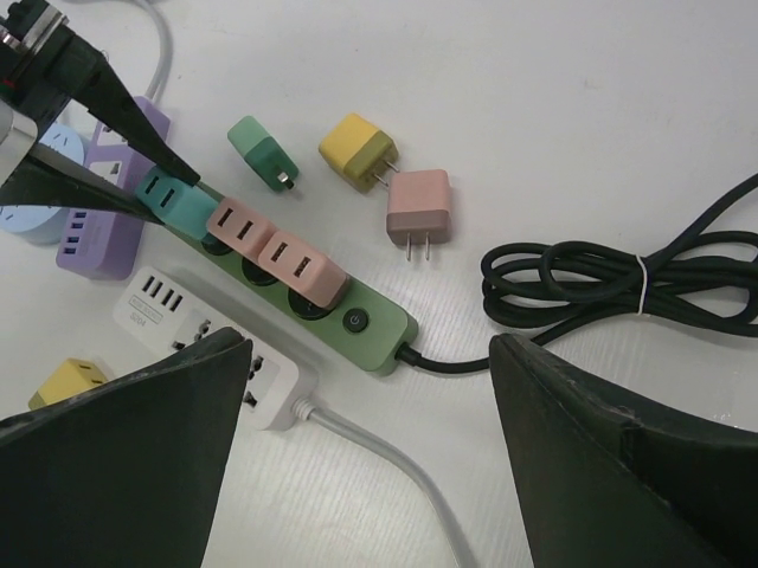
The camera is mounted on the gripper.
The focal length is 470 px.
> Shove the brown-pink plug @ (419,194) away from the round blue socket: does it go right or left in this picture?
right
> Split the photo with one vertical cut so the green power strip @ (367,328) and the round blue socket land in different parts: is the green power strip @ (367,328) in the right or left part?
right
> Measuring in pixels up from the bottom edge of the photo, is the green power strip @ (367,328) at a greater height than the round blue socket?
no
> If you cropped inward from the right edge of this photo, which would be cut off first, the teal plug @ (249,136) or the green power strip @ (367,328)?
the green power strip
